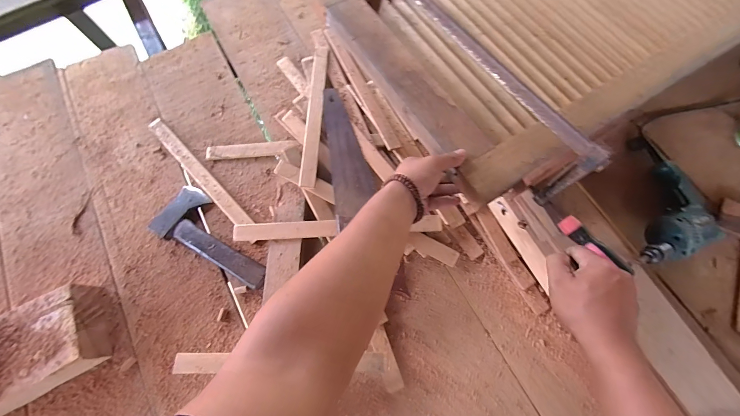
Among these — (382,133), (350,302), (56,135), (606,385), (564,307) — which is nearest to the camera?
(350,302)

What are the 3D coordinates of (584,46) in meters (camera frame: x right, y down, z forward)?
(0.375, -0.282, 0.547)

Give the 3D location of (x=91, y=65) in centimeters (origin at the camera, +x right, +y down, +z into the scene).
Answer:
(-69.0, -35.4, 77.6)

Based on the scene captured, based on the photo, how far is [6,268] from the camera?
622 mm

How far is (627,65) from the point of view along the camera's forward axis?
1.725 ft

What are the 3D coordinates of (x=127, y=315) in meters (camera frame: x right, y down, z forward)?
(-0.462, 0.206, 0.597)

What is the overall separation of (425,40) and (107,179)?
2.378ft

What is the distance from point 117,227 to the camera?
65.2cm

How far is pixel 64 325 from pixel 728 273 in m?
1.185

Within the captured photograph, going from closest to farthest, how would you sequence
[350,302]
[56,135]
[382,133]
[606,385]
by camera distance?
[350,302]
[606,385]
[382,133]
[56,135]

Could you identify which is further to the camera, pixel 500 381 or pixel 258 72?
pixel 258 72

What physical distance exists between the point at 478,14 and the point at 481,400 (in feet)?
2.248

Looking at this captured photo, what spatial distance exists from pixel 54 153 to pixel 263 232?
0.558 metres

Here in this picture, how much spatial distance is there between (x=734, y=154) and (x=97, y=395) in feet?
4.377

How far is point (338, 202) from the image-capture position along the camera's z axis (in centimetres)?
59.9

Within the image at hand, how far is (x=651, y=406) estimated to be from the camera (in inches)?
10.71

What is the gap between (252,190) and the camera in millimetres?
669

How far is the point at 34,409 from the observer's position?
1.796 ft

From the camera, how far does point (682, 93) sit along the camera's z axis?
2.357 ft

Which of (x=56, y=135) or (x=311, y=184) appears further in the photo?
(x=56, y=135)

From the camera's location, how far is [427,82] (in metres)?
0.497

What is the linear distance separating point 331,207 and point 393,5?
391 mm

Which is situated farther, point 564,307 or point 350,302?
point 564,307
